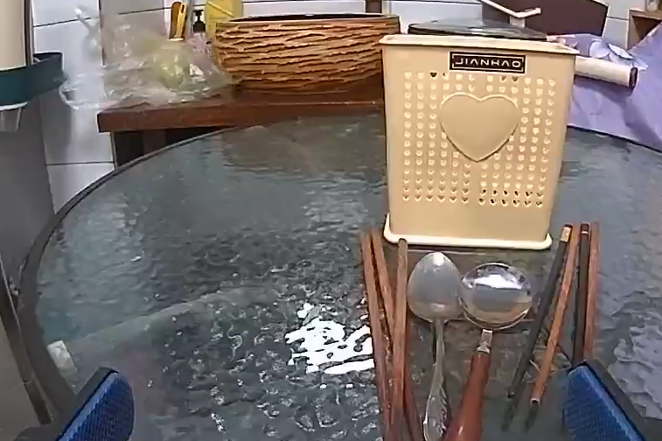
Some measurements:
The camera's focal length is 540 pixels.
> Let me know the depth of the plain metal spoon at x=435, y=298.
324 millimeters
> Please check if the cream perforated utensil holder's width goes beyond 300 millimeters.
no
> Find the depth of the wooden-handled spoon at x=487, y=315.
307 millimeters
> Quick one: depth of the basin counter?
941 millimeters
